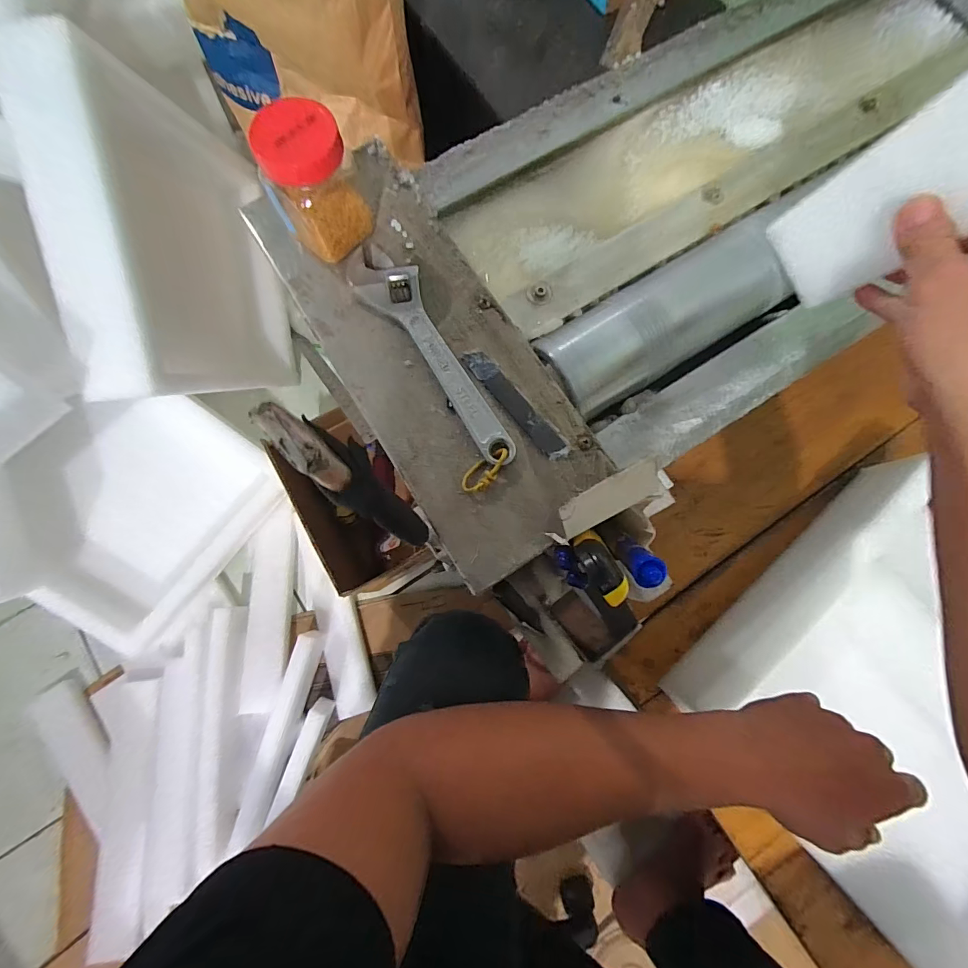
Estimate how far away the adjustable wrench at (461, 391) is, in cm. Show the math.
Opposite edges: (356, 250), (517, 454)
Actual size across the view ≈ 18.4 cm
Size in pixels = √((517 − 356)² + (454 − 250)²) = 260 px
Focal length ≈ 420 px
Depth = focal length × actual size / size in pixels = 420 × 18.4 / 260 = 29.7 cm
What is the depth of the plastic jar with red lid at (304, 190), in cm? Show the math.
Opposite edges: (277, 99), (346, 258)
Actual size across the view ≈ 11.9 cm
Size in pixels = √((346 − 277)² + (258 − 99)²) = 173 px
Depth = focal length × actual size / size in pixels = 420 × 11.9 / 173 = 28.9 cm
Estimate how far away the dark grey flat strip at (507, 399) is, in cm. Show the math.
Opposite edges: (468, 352), (561, 456)
Actual size across the view ≈ 9.8 cm
Size in pixels = √((561 − 468)² + (456 − 352)²) = 140 px
Depth = focal length × actual size / size in pixels = 420 × 9.8 / 140 = 29.4 cm
